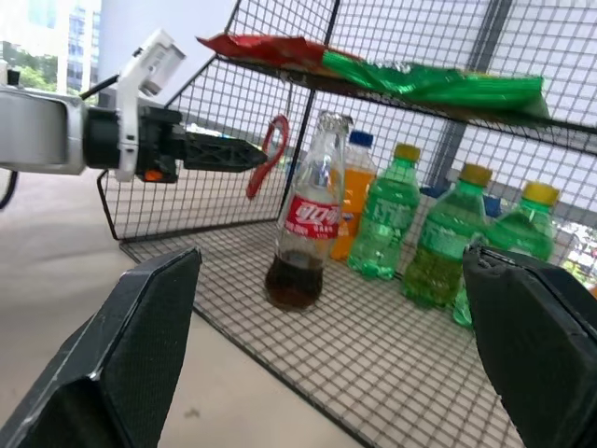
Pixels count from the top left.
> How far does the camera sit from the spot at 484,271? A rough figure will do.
roughly 9 cm
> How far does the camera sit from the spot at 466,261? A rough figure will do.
roughly 10 cm
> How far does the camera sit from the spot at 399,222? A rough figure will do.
roughly 40 cm
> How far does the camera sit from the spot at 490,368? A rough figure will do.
roughly 8 cm
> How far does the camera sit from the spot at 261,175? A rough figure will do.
roughly 37 cm
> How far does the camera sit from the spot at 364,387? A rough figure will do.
roughly 27 cm
